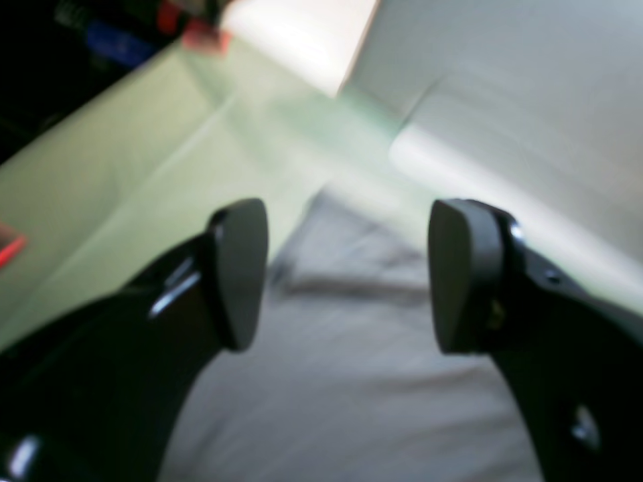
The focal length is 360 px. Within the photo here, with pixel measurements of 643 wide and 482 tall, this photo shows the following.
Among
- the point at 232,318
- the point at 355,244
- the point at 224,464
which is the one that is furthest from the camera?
the point at 355,244

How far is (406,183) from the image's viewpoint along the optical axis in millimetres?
470

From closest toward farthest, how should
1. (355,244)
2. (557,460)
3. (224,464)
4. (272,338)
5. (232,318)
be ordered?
(557,460), (232,318), (224,464), (272,338), (355,244)

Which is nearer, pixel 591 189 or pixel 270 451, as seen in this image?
pixel 270 451

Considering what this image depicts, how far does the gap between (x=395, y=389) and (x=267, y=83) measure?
1.322ft

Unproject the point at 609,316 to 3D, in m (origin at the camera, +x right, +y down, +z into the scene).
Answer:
(0.048, 0.013, 0.057)

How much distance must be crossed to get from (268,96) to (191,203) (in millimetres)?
193

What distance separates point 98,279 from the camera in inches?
12.15

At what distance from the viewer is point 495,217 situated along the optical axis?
0.274ft

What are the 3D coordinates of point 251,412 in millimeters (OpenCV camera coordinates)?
(-53, 133, 284)

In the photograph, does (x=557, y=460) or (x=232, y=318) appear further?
(x=232, y=318)

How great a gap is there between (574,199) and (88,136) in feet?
1.929

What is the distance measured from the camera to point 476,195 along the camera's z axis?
49.5 cm

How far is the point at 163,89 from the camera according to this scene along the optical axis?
16.92 inches

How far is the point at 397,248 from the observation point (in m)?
0.410

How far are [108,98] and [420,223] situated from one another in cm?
37.0

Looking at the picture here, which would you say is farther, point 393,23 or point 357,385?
point 393,23

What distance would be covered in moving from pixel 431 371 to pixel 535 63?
34.8 cm

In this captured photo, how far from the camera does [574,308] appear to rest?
63 mm

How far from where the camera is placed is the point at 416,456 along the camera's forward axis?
0.295 metres

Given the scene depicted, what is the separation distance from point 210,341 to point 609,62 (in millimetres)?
461

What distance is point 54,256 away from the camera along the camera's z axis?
1.014ft

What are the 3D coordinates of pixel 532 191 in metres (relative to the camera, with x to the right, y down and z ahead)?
(0.303, -0.070, 0.497)
